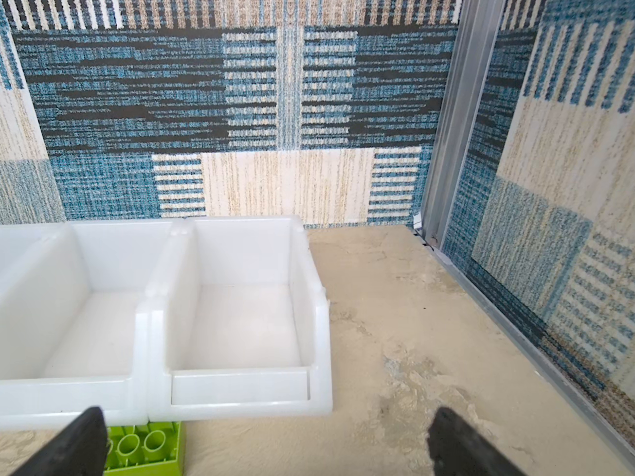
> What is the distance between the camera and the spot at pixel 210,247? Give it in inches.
13.1 in.
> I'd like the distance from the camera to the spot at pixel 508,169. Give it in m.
0.423 m.
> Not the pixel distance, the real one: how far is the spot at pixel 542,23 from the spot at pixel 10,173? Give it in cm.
66.6 cm.
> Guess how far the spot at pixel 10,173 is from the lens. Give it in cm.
40.6 cm.
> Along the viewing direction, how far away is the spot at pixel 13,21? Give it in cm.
34.4 cm.
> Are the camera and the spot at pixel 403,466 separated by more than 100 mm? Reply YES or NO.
YES.
